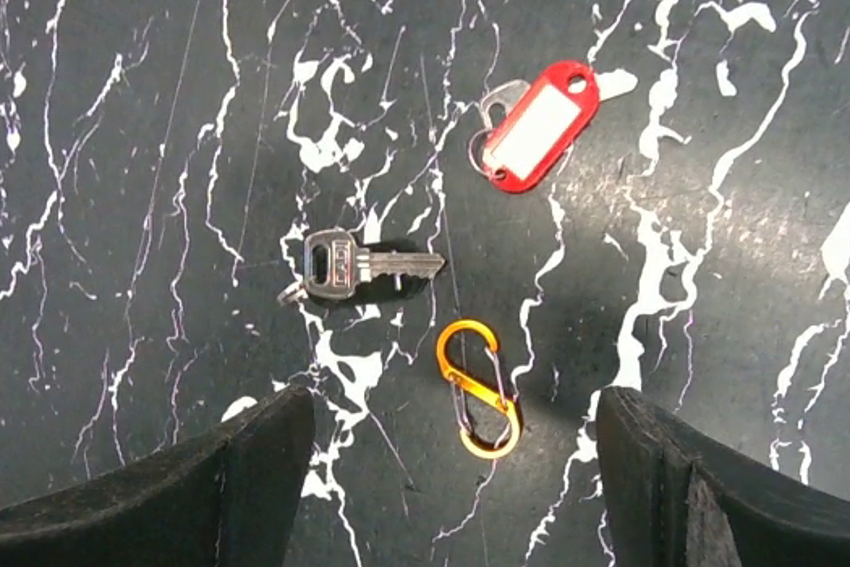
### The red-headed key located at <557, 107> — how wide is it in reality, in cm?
2.2 cm.

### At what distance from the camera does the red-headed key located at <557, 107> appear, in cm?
21.1 cm.

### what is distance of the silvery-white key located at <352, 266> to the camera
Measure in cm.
23.1 cm.

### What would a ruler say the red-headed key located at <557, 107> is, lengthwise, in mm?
49 mm.

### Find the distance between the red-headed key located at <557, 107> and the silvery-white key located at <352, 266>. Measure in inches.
3.6 in.

